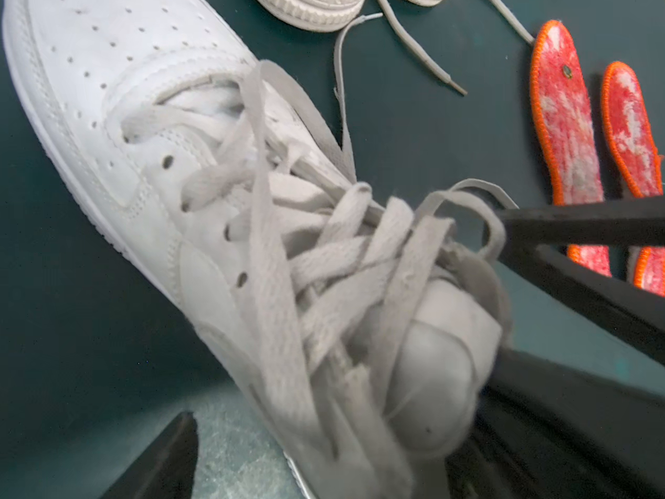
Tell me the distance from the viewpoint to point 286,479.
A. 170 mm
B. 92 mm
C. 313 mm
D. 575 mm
A. 170 mm
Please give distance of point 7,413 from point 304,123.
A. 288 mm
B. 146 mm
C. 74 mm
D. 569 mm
B. 146 mm
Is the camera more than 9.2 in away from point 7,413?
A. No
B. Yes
A. No
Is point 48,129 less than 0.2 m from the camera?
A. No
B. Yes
B. Yes
